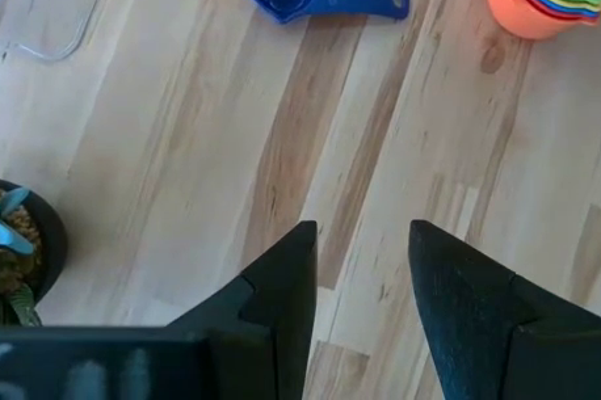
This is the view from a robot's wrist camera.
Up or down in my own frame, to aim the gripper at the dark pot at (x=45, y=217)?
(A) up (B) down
B
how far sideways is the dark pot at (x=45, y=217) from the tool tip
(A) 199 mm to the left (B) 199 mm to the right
A
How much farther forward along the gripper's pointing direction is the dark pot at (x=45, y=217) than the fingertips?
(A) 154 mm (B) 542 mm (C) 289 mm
A
